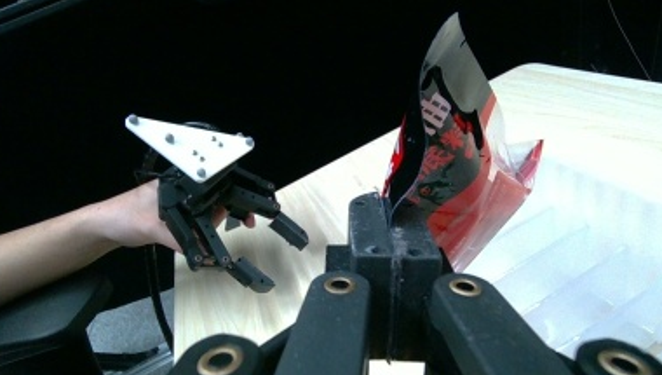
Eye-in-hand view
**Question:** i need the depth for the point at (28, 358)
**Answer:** About 36.4cm from the camera.

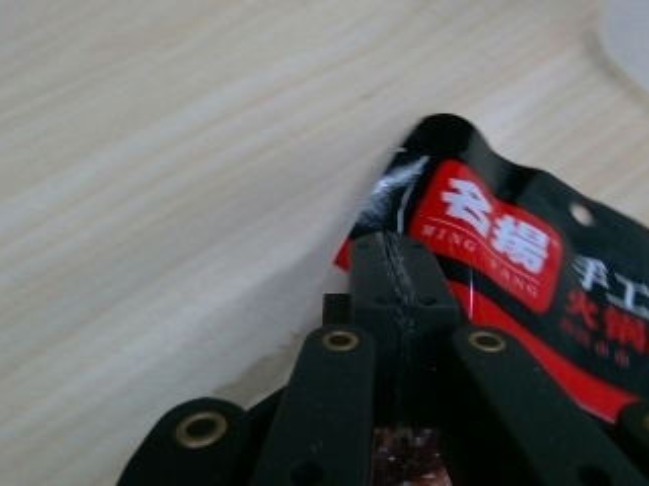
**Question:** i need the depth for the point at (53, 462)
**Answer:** About 11.4cm from the camera.

